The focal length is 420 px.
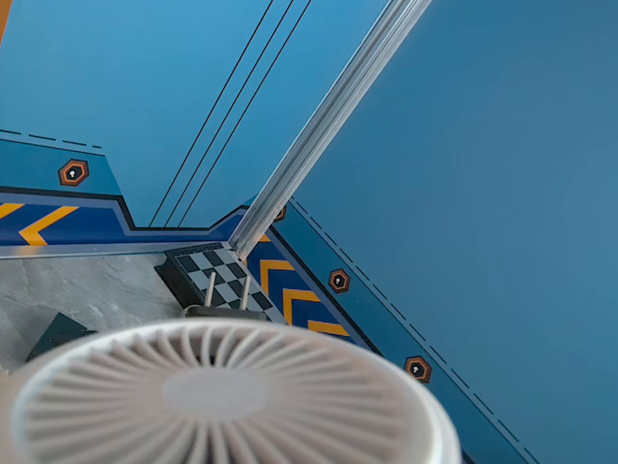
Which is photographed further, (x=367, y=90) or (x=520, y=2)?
(x=367, y=90)

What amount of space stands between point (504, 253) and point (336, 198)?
0.291 metres

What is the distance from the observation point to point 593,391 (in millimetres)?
687

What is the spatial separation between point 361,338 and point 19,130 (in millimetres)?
661

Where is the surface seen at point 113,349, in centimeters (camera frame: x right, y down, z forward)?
(-4.0, 2.3, 7.9)

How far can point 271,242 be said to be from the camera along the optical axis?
942 mm

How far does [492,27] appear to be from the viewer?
0.744 m

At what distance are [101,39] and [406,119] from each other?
0.536 m

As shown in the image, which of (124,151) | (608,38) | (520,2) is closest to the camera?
(124,151)

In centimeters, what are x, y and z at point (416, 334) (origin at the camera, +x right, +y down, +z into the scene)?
(17.3, 16.7, 79.6)

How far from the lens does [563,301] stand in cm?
70.3

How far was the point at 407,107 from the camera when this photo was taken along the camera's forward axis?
80.4 cm

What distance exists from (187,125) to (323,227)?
35.8 centimetres

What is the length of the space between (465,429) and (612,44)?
561 mm

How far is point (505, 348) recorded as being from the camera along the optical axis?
0.735 meters

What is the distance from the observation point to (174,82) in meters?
0.563

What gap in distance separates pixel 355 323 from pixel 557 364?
0.300m

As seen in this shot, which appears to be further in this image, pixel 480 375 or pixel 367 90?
pixel 367 90

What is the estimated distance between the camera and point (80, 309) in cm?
51.0

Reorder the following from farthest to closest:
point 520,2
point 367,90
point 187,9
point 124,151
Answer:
point 367,90 → point 520,2 → point 124,151 → point 187,9

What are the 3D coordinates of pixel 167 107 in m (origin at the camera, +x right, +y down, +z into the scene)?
(-0.207, -0.168, 0.581)

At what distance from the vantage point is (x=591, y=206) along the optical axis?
27.12 inches
